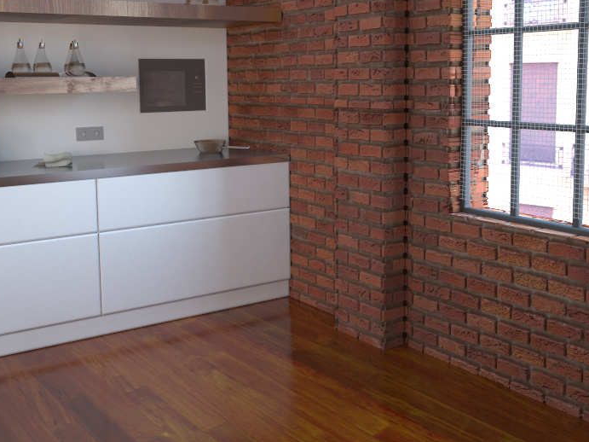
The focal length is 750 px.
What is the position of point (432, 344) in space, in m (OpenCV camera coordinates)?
(0.65, 0.58, 3.60)

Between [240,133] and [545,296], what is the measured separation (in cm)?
241

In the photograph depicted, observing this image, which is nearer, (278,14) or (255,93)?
(278,14)

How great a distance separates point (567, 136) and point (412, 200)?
11.5 ft

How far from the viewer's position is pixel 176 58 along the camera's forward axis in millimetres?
4663

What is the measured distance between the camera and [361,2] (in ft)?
11.5

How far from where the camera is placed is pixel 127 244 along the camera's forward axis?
3911 mm

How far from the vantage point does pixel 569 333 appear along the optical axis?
295cm

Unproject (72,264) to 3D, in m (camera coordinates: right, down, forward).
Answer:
(-1.10, 0.21, 3.76)

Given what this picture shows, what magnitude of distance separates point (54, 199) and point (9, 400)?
0.97 metres

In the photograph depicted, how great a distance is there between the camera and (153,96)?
4620mm

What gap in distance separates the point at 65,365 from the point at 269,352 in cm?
95

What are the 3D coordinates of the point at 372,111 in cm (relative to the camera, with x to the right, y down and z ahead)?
(37, -52, 355)

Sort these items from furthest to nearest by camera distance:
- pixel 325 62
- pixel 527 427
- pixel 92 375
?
pixel 325 62
pixel 92 375
pixel 527 427

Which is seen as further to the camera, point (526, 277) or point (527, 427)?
point (526, 277)

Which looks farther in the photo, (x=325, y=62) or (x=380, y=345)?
(x=325, y=62)

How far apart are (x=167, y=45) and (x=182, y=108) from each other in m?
0.41

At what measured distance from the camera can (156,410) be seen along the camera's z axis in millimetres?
3066

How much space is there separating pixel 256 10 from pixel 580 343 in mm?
2461

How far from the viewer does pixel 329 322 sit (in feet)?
13.4

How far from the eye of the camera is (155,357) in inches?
143

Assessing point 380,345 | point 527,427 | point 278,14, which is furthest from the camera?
point 278,14

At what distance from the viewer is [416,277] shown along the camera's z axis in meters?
3.65
